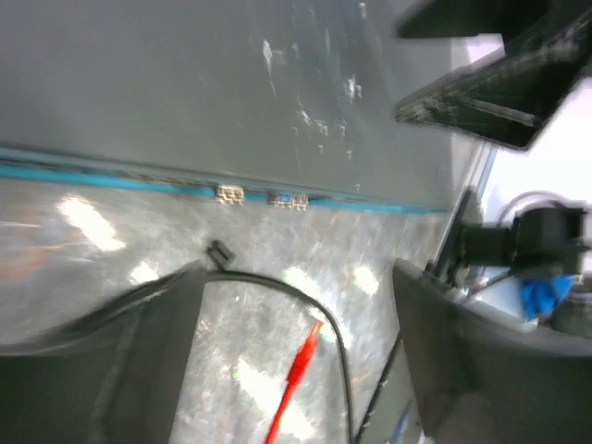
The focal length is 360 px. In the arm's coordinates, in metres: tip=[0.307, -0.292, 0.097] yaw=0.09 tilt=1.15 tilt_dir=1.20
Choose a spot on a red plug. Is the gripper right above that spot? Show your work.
Red plug: at (302, 360)
Going straight down, the gripper lands at: (234, 266)
Gap right in the image ≈ 0.099 m
Gap up in the image ≈ -0.076 m
Image right, in the arm's axes = (cos(yaw), sin(yaw)) = (cos(0.09), sin(0.09)) = (0.996, 0.090)
Image up, in the arm's axes = (-sin(yaw), cos(yaw)) = (-0.090, 0.996)
Move = gap right × image right + gap up × image up = 0.099 × (0.996, 0.090) + (-0.076) × (-0.090, 0.996) = (0.105, -0.067) m
Goal = tip + move = (0.307, -0.292) + (0.105, -0.067) = (0.412, -0.359) m
Length of the move = √(0.105² + (-0.067)²) = 0.125 m
Lined up (within 0.02 m)? 0.125 ≥ 0.02, so no
